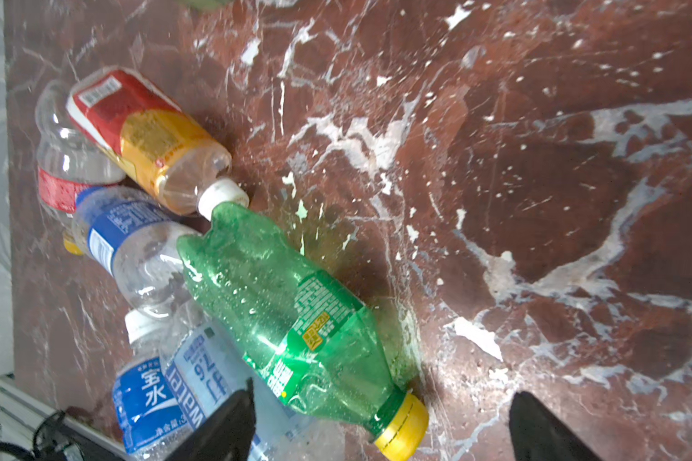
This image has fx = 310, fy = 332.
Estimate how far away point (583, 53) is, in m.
0.14
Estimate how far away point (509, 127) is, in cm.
15.2
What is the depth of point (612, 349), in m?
0.13
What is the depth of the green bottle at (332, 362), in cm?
15.4
